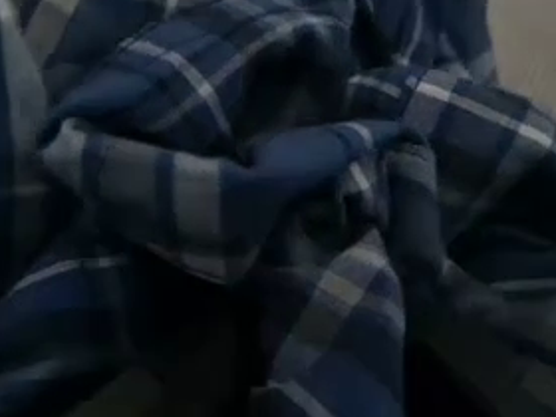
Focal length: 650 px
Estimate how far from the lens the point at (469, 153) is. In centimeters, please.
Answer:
11.0 cm.
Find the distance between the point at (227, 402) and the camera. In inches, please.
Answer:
2.8 in.
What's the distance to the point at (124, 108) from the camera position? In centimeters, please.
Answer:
9.3 cm.
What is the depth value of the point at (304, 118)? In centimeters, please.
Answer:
10.8 cm.
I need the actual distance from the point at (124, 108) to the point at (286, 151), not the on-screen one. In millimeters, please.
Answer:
25 mm.
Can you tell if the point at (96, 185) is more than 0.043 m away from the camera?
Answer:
Yes.
